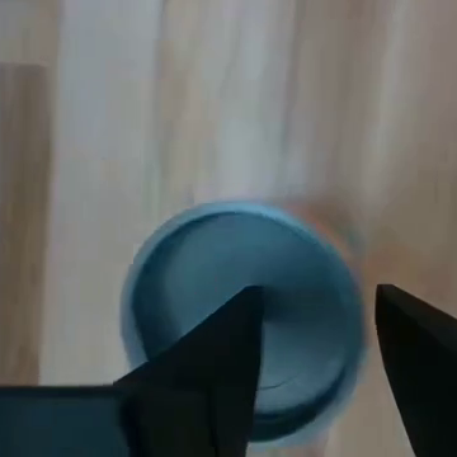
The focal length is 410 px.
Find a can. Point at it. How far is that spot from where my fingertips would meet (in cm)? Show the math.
Where the fingertips would meet: at (317, 304), depth ≈ 11.0 cm
Can: at (231, 245), depth ≈ 11.3 cm
Forward = object depth - fingertip depth = 11.3 - 11.0 = 0.3 cm
Right of the fingertips ≈ -2.3 cm
Down from the fingertips ≈ -1.6 cm
Distance = sqrt(forward^2 + right^2 + down^2) = sqrt(0.3^2 + (-2.3)^2 + (-1.6)^2) = 2.8 cm
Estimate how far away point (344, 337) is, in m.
0.111
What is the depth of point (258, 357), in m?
0.093
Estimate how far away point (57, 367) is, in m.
0.181
